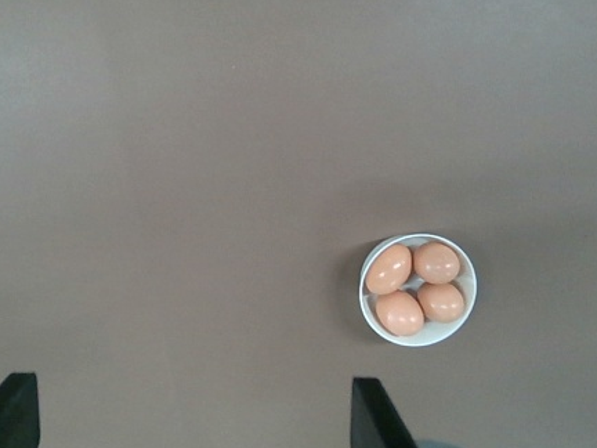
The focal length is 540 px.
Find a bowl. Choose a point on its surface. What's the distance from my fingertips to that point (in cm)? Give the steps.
Where the fingertips would meet: pixel (198, 387), depth: about 16.4 cm
Bowl: pixel (434, 332), depth: about 55.3 cm
Ahead = object depth - fingertip depth = 55.3 - 16.4 = 38.9 cm
Right of the fingertips: about 21.9 cm
Down from the fingertips: about 8.5 cm
Total distance = sqrt(ahead^2 + right^2 + down^2) = sqrt(38.9^2 + 21.9^2 + 8.5^2) = 45.4 cm
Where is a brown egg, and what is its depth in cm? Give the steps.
Pixel: (438, 266)
Opposite edges: (413, 262), (459, 262)
Apparent size = 459 - 413 = 46 px
Physical size: about 4.5 cm
Depth = focal length * physical size / apparent size = 540 * 4.5 / 46 = 52.8 cm
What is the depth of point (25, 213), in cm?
57.0
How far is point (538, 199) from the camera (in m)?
0.57
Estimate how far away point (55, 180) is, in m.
0.56
